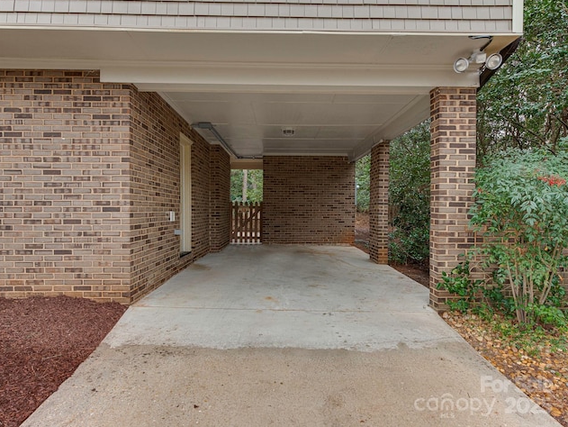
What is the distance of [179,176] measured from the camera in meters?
5.89

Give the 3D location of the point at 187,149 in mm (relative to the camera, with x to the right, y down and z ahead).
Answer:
(-2159, -1426, 6825)

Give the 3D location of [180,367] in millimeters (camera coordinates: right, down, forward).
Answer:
(-840, 1252, 2477)

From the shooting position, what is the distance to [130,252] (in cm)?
381

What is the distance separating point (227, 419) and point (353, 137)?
6687mm

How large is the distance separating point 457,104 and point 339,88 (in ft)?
4.79

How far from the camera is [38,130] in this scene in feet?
12.1

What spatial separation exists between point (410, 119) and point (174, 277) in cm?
505

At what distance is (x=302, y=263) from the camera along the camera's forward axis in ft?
22.4

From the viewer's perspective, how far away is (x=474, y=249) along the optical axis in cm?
340

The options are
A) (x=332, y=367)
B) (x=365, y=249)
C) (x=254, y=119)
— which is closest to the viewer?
(x=332, y=367)

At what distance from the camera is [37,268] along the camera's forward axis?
373cm

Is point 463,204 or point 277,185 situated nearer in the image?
point 463,204

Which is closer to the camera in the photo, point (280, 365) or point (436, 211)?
point (280, 365)

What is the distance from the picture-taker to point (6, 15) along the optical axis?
2.94 m

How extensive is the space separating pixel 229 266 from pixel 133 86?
12.7ft

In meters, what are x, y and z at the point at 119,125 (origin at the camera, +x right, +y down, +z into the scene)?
(-2.04, -1.09, 3.77)

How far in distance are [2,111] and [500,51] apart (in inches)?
231

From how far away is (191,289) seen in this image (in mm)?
4592

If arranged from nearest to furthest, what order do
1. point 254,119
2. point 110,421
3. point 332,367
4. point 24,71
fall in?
point 110,421 → point 332,367 → point 24,71 → point 254,119

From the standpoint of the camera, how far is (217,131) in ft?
23.1

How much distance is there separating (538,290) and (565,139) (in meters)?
1.85

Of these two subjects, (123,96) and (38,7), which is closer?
(38,7)
